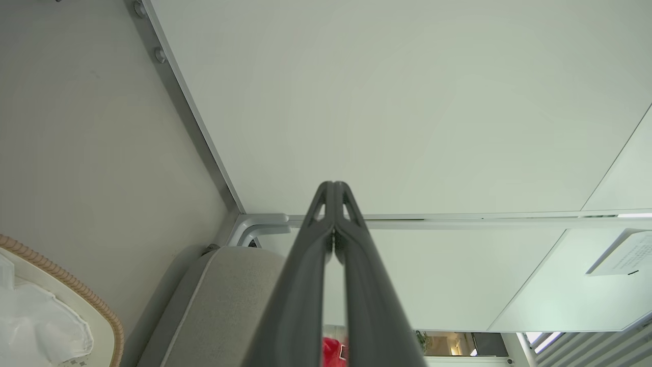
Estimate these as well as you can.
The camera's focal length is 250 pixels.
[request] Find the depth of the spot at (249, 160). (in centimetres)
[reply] The spot at (249, 160) sits about 74.2 centimetres away.
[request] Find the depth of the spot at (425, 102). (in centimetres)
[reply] The spot at (425, 102) sits about 58.2 centimetres away.
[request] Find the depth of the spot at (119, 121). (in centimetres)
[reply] The spot at (119, 121) sits about 51.8 centimetres away.
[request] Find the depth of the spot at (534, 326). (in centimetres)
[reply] The spot at (534, 326) sits about 120.5 centimetres away.
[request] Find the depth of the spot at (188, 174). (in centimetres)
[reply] The spot at (188, 174) sits about 73.2 centimetres away.
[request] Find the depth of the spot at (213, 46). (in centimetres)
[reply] The spot at (213, 46) sits about 54.6 centimetres away.
